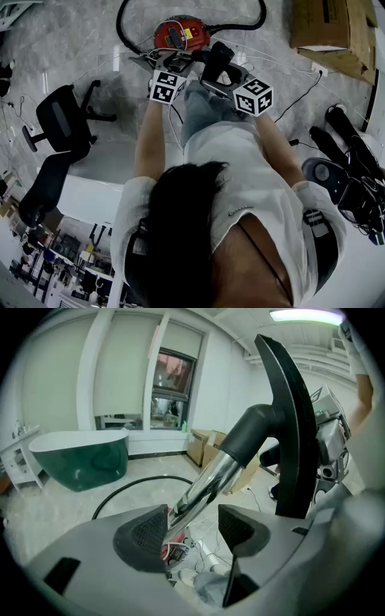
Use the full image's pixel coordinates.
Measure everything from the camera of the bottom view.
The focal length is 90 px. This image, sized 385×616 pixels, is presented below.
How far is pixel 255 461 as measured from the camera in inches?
39.74

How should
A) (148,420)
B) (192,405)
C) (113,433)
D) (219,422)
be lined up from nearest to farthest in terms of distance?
(113,433), (148,420), (192,405), (219,422)

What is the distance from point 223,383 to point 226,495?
2015 millimetres

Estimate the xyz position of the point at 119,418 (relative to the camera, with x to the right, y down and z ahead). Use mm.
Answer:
(-1302, -743, 1245)

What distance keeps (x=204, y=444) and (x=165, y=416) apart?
945mm

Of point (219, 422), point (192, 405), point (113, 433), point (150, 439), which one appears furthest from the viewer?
point (219, 422)

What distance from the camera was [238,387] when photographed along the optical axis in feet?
5.30

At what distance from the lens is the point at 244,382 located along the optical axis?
1619mm

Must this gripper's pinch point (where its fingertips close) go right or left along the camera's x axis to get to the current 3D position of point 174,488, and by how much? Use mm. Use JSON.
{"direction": "left", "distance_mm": 233}

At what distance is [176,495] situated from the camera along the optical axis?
3.121 ft

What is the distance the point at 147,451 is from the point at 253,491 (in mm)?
1779

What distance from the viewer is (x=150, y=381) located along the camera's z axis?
96.6cm

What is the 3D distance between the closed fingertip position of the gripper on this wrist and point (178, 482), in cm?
106.2

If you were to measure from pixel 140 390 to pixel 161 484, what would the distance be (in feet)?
4.56

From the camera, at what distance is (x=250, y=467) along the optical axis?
3.236ft

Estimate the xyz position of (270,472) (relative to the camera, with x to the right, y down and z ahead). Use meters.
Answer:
(1.783, 0.287, 1.730)

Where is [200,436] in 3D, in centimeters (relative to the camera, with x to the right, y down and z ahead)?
(9.9, -35.2, 131.6)

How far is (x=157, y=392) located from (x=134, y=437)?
0.84 m

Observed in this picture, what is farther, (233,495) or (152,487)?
(233,495)

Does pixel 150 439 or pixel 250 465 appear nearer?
pixel 250 465

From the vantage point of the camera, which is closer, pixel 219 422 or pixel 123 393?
pixel 123 393

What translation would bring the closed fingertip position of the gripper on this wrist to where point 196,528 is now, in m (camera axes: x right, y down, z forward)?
(0.013, 0.529, 0.559)

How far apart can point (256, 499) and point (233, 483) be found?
1.537ft

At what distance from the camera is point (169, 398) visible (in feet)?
4.63

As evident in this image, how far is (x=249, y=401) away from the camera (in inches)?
72.37

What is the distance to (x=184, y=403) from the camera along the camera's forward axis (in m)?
1.61

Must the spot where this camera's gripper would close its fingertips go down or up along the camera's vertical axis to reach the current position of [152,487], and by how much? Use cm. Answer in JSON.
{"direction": "down", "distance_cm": 26.3}
